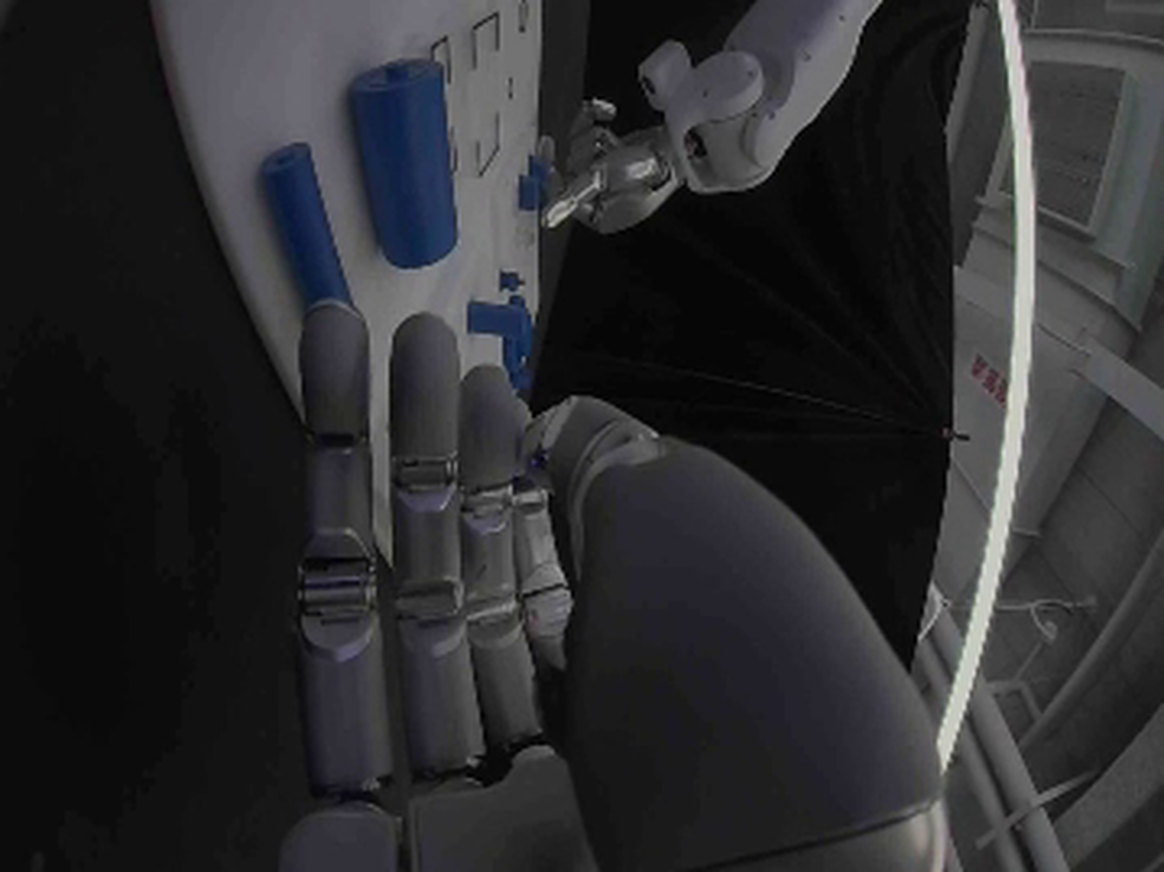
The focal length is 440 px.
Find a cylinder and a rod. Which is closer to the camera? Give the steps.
Cylinder: pixel (403, 157), depth: about 12.4 cm
Rod: pixel (299, 225), depth: about 8.6 cm
Compare the depths: 8.6 < 12.4
Answer: rod
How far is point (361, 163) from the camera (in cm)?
12.6
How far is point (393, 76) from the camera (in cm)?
11.2
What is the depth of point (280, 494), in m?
0.116
